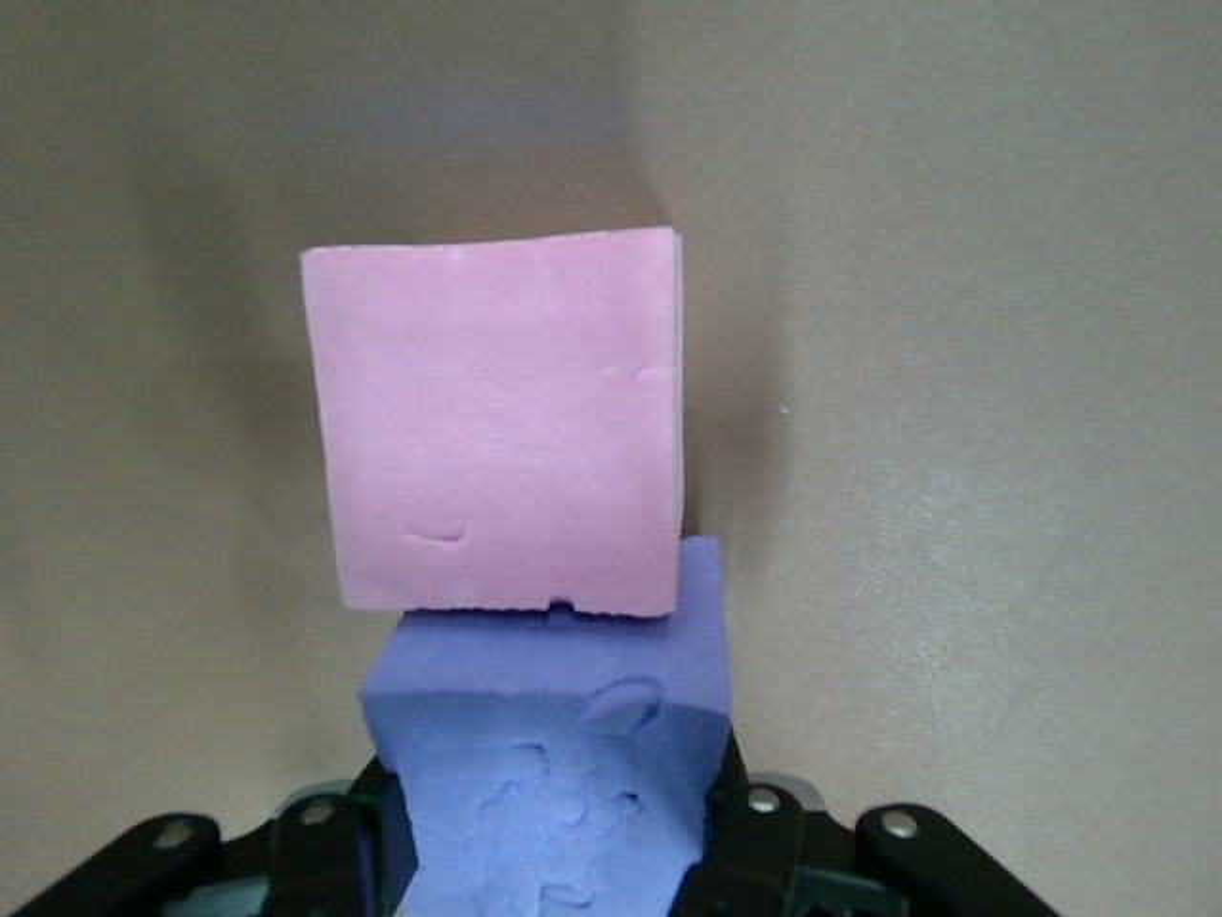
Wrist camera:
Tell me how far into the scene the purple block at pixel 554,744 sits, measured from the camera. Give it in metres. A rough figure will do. About 0.12 metres from the camera.
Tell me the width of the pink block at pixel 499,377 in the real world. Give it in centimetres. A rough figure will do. It measures about 6 centimetres.
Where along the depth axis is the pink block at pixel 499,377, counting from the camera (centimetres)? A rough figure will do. Its depth is about 12 centimetres.
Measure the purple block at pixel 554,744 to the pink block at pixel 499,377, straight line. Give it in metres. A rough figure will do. The distance is about 0.06 metres.
